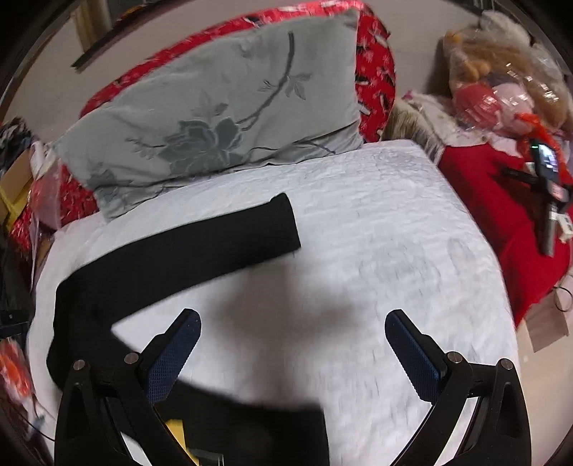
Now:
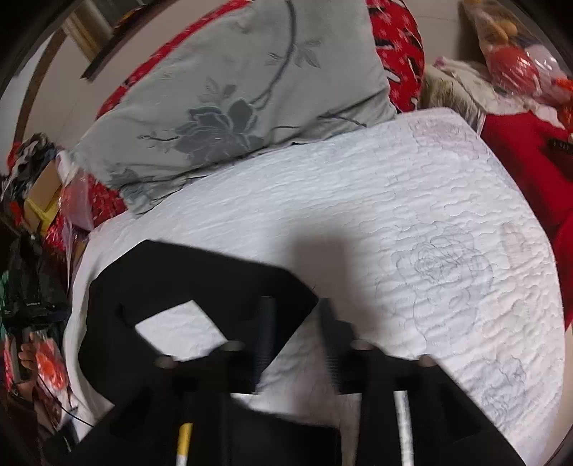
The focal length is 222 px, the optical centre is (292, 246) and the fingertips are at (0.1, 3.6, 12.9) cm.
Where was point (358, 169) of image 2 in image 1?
[327, 191]
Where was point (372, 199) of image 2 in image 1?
[338, 217]
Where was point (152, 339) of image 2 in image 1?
[130, 340]
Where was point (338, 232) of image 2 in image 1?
[308, 243]
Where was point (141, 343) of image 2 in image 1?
[117, 344]
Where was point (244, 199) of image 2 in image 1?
[223, 210]
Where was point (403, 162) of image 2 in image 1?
[366, 187]
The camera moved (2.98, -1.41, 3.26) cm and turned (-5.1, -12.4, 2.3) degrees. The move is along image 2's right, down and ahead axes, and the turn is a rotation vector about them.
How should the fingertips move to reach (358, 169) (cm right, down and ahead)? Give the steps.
Match in image 1: (327, 191)
Lens distortion: too large to triangulate
Depth ~ 25.9 cm
Right of the camera ~ 8.3 cm
Down from the camera ~ -9.8 cm
From the fingertips = (right, down, depth) - fingertips = (8.3, -9.8, 25.9) - (0.1, 3.6, 12.9) = (8.2, -13.4, 13.0) cm
Would the fingertips close on that exact spot? no
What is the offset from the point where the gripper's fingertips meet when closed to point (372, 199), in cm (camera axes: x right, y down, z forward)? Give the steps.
Match in image 1: (338, 217)
Lens distortion: too large to triangulate
Depth ~ 23.0 cm
Right of the camera ~ 8.8 cm
Down from the camera ~ -5.2 cm
From the fingertips = (right, down, depth) - fingertips = (8.8, -5.2, 23.0) - (0.1, 3.6, 12.9) = (8.7, -8.8, 10.1) cm
Would the fingertips close on that exact spot? no
